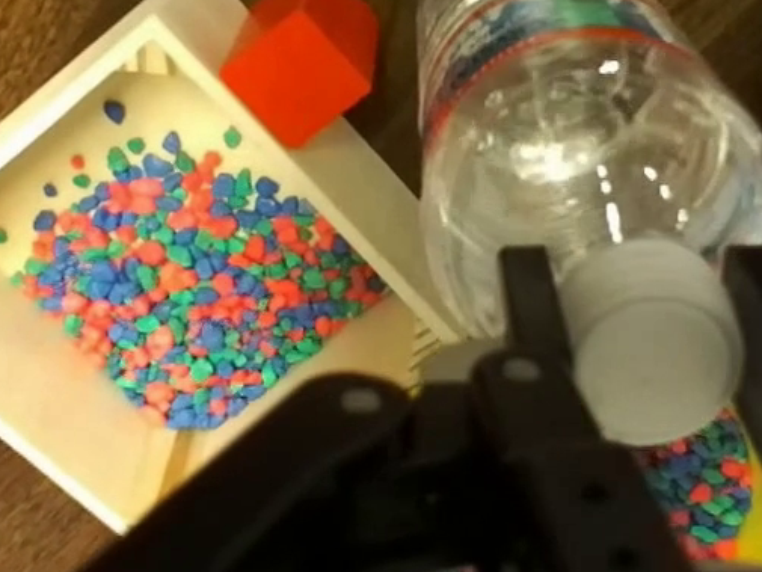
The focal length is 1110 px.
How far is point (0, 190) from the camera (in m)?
0.370
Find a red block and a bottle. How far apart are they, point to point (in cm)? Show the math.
Red block: pixel (298, 70), depth ≈ 29.1 cm
Bottle: pixel (599, 160), depth ≈ 18.5 cm
Difference across the image ≈ 6.9 cm
Depth difference = 29.1 - 18.5 = 10.6 cm
Total distance = sqrt(difference across the image^2 + depth difference^2) = sqrt(6.9^2 + 10.6^2) = 12.6 cm
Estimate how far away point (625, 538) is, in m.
0.091
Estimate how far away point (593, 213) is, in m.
0.181
